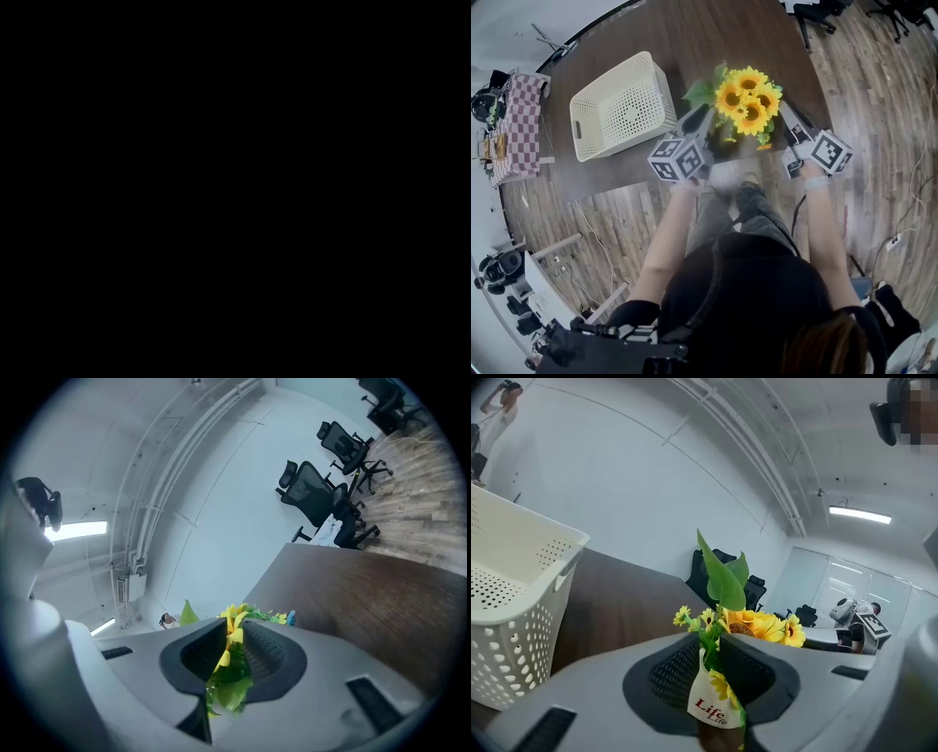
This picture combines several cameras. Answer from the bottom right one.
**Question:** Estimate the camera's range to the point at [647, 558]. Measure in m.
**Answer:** 1.66 metres

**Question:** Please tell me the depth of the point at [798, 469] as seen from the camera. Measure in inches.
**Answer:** 85 inches

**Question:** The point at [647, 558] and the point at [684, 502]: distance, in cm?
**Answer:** 92 centimetres

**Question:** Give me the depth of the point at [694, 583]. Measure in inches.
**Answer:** 64 inches

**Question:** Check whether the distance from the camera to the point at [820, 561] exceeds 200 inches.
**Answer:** no

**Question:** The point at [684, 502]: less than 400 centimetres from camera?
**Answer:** yes

